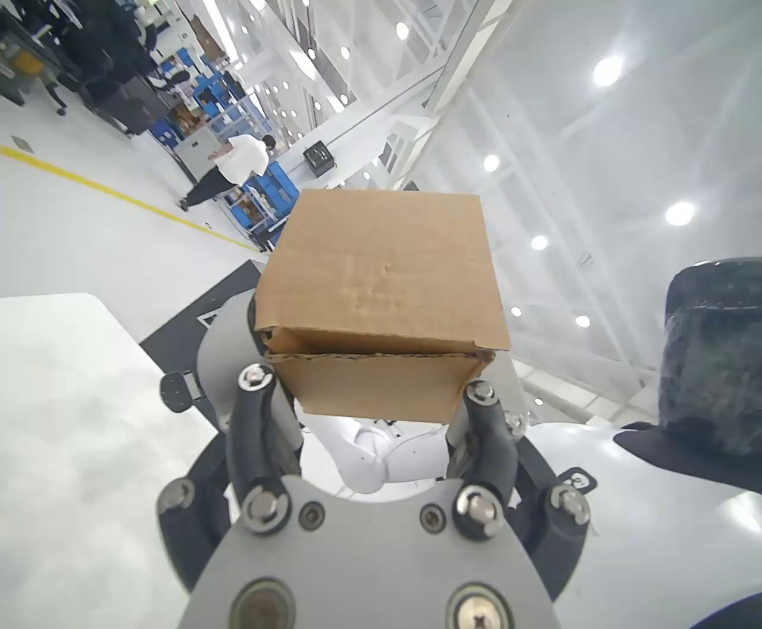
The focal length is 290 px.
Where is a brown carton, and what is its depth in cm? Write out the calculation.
Position in the image: (379, 304)
Endpoints: (255, 297), (502, 311)
Size in the image = sqrt((502 - 255)**2 + (311 - 297)**2) = 247 px
Actual size ~ 7.8 cm
Distance = focal length * actual size / size in the image = 290 * 7.8 / 247 = 9.2 cm
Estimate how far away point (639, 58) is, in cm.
313.8
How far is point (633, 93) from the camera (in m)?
3.429
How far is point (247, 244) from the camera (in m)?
5.968
